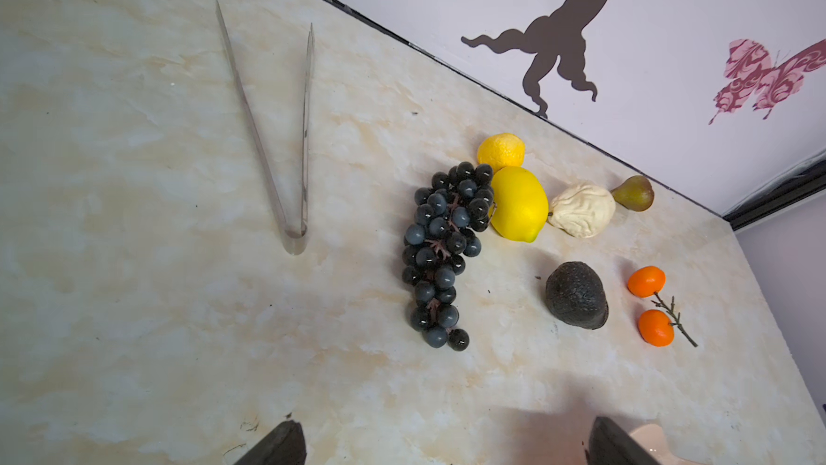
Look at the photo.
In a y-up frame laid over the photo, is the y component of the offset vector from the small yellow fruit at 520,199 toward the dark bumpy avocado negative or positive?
Negative.

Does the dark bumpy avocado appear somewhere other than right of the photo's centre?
No.

